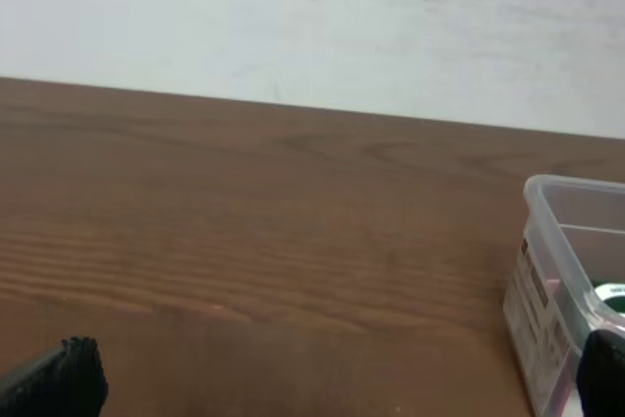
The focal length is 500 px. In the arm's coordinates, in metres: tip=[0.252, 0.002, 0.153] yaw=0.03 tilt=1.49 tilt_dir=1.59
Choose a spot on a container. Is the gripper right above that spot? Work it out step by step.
Container: at (611, 232)
Spot straight below the gripper: below the picture
Offset right in the picture ≈ 0.199 m
Offset up in the picture ≈ 0.200 m
Picture right, in the arm's axes = (cos(yaw), sin(yaw)) = (cos(0.03), sin(0.03)) = (1.000, 0.030)
Picture up, in the arm's axes = (-sin(yaw), cos(yaw)) = (-0.030, 1.000)
Move = offset right · picture right + offset up · picture up = 0.199 · (1.000, 0.030) + 0.200 · (-0.030, 1.000) = (0.193, 0.206) m
New position = tip + move = (0.252, 0.002) + (0.193, 0.206) = (0.445, 0.208) m
Distance to move = √(0.193² + 0.206²) = 0.282 m
Lined up (within 0.02 m)? 0.282 ≥ 0.02, so no
